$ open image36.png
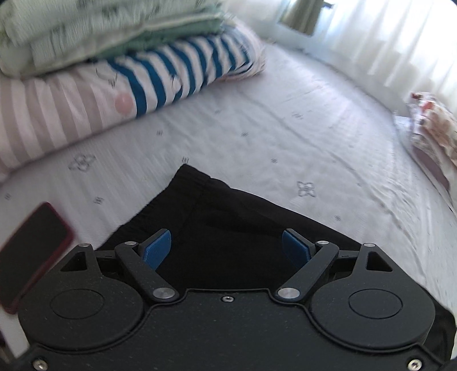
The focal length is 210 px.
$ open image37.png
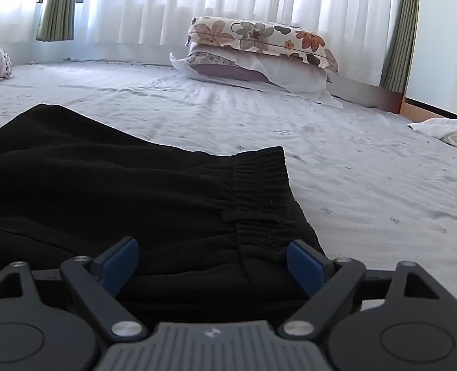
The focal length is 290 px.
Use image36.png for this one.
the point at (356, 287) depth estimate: 55 millimetres
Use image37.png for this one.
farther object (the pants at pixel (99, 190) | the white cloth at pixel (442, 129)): the white cloth
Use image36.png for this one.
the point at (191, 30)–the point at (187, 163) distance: 342 millimetres
